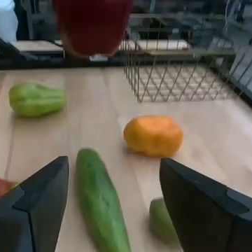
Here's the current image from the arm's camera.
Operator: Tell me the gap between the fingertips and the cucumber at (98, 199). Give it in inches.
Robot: 6.7 inches
